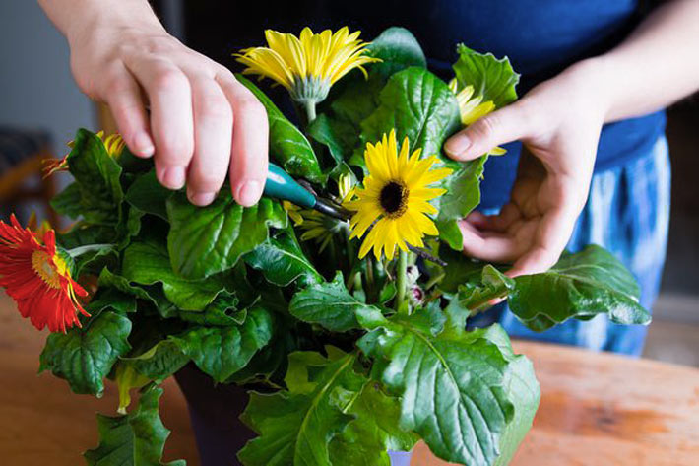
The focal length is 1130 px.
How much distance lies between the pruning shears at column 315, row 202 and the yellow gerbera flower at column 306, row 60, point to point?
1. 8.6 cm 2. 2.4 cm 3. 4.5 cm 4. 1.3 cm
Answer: 1
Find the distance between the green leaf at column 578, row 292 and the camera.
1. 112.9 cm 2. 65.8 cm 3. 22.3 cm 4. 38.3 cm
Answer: 2
